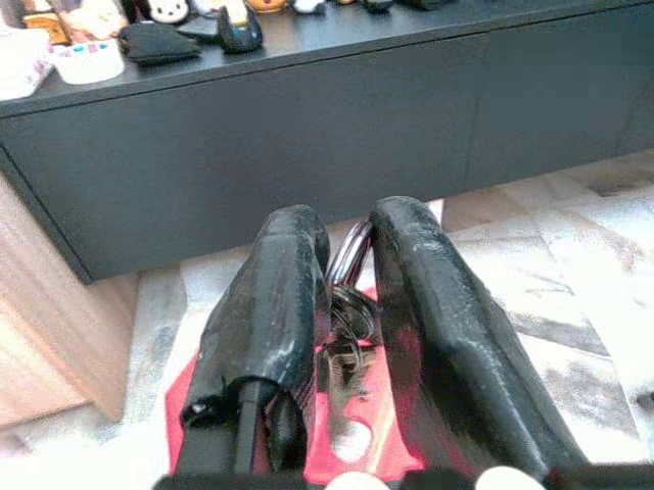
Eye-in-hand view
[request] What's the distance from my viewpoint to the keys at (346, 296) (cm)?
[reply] 8.9 cm
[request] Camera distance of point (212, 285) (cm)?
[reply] 104.1 cm
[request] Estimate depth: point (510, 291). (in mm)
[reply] 935 mm
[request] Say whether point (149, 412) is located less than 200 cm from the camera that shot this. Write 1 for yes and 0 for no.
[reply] 1
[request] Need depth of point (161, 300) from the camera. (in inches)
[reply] 39.9 in
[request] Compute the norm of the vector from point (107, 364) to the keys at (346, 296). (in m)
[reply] 0.838 m
